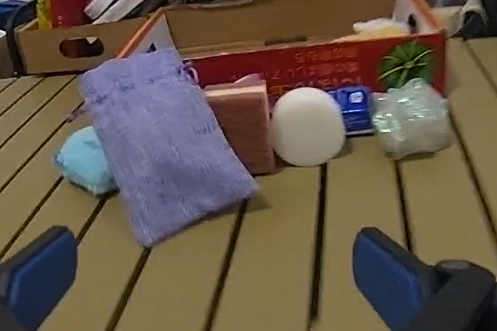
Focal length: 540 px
Prompt: Rotate the picture so its left edge becomes the top. Is the purple pouch now above or below the white round puff? Answer in JSON.
Response: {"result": "above"}

Prompt: To centre the purple pouch, which direction would be productive to pan, right or left? Answer in JSON.
Response: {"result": "left"}

